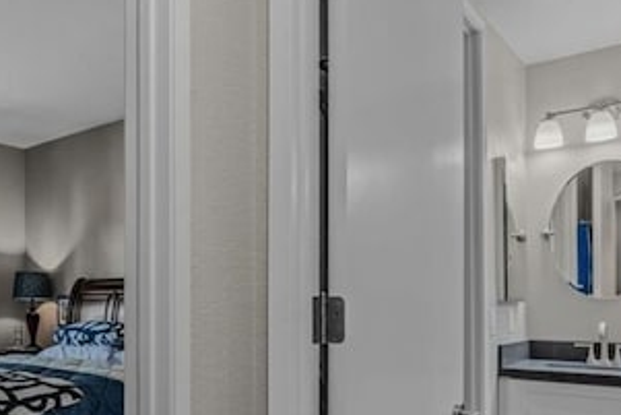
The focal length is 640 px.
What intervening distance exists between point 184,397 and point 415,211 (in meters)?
0.77

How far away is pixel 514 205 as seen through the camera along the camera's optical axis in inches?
132

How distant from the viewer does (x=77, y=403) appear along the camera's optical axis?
284cm

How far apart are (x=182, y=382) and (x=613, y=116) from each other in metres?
2.85

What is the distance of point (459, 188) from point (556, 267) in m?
1.68

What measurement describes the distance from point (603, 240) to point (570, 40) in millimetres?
930

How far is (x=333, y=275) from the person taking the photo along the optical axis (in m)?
1.31

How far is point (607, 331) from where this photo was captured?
3254 mm

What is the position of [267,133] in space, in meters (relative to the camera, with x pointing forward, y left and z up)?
(1.41, 0.10, 0.15)

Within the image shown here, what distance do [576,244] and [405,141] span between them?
2.10 metres

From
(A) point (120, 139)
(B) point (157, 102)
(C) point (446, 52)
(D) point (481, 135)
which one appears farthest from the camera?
(A) point (120, 139)

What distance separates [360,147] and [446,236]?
0.55 metres

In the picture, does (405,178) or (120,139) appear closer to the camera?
(405,178)

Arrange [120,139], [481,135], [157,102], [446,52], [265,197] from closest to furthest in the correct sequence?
[157,102], [265,197], [446,52], [481,135], [120,139]

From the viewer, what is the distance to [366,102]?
143cm

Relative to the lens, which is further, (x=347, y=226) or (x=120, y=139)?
(x=120, y=139)

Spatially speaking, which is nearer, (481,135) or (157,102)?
(157,102)

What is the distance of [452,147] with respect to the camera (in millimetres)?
1899

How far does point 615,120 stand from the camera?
3364mm

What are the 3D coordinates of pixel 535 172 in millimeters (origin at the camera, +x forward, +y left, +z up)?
(3517, -1081, 150)

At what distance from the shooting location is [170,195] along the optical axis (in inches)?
44.9

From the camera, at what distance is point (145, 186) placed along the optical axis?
1148 millimetres

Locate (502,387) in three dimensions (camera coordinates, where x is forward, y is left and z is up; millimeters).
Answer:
(2894, -809, -783)
